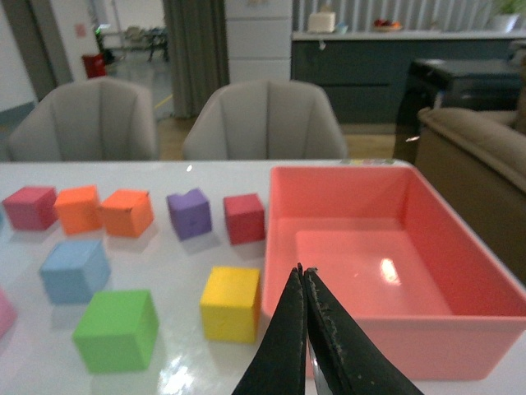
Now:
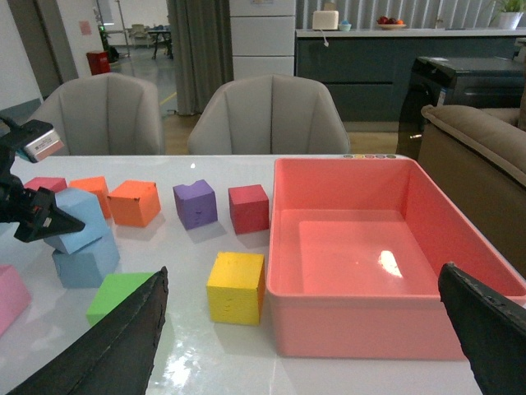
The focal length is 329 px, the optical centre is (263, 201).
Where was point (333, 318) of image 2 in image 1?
hidden
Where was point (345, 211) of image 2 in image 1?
[343, 219]
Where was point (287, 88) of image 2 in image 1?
[283, 93]
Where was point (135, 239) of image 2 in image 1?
[127, 250]
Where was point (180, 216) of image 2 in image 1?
[174, 225]
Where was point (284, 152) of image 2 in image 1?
[281, 157]
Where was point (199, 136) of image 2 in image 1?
[194, 141]
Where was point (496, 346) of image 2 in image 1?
on the gripper
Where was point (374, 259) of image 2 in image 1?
[373, 271]
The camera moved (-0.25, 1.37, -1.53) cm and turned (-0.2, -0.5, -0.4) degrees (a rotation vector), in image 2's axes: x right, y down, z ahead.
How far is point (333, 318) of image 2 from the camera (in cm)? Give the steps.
Same point in image 1: hidden, so can't triangulate
Depth ≈ 32.1 cm
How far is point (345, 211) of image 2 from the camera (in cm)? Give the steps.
Same point in image 1: (343, 219)
Lens distortion: small
With the camera's turn undone = (343, 219) rotated by (0.2, 0.5, 0.4) degrees = (346, 218)
Shift in y = 218 - 211 = 7 px, too small to triangulate
Depth ≈ 61.7 cm
